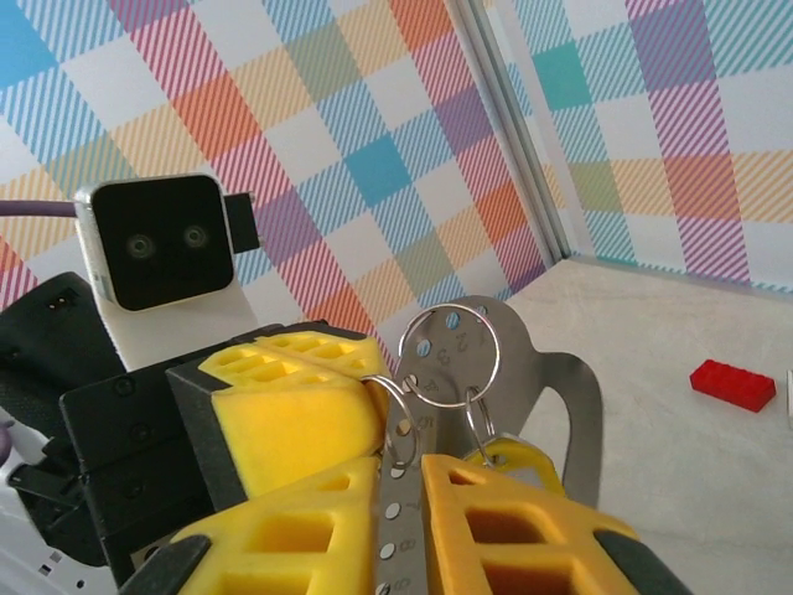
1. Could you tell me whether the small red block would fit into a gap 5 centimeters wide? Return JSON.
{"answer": true}
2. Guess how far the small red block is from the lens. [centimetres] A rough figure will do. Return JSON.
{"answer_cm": 47}
